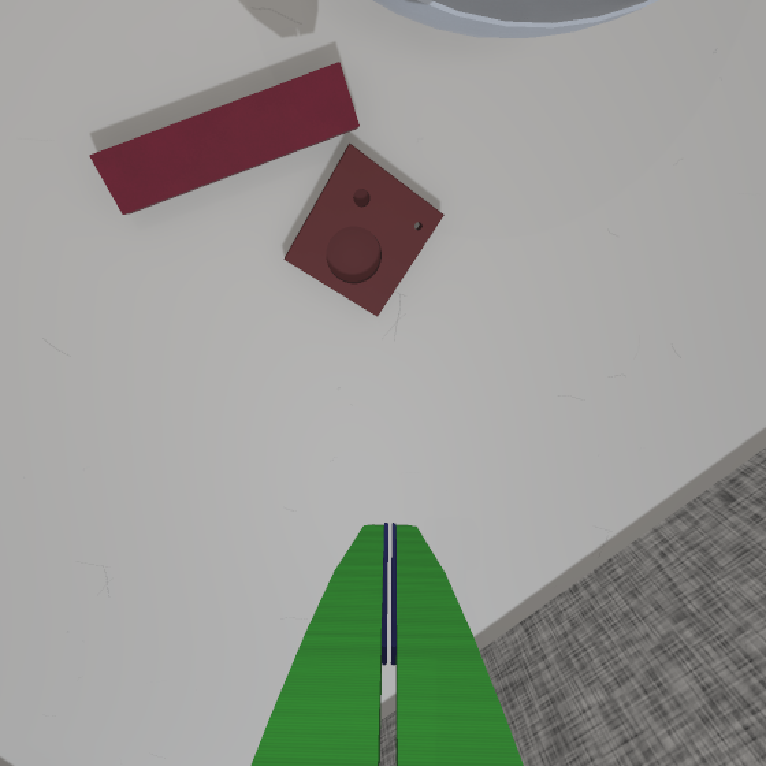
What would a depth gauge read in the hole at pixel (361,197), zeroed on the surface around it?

Approx. 0.5 cm

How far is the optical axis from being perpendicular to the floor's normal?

Approx. 64°

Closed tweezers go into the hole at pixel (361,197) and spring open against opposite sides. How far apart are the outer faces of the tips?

Approx. 0.9 cm

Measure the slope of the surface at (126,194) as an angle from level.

Approx. 0°

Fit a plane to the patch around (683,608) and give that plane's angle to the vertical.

Approx. 0°

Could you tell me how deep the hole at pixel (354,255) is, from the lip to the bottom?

Approx. 0.5 cm

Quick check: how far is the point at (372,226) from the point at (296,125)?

Approx. 6.3 cm

